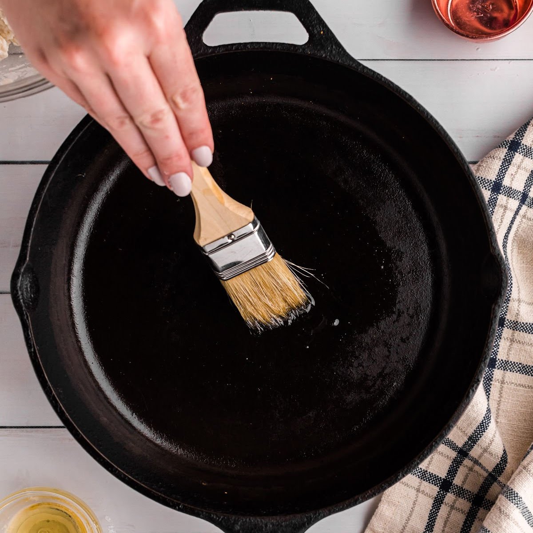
Could you tell me the width of the pastry brush at (243, 257)?
Maybe 4.0 centimeters.
Estimate how far from the lens the wooden brush handle at (215, 209) is.
Somewhere near 47.3 centimeters.
What's the span of the metal ferrule on brush at (240, 251) along its longest direction?
It's about 3.9 centimeters long.
What is the distance between the pastry brush at (243, 257) and the wooden brush handle at (215, 209), measured point to point?
About 4.5 centimeters apart.
What's the camera depth reading for the metal ferrule on brush at (240, 251)?
About 50.0 centimeters from the camera.
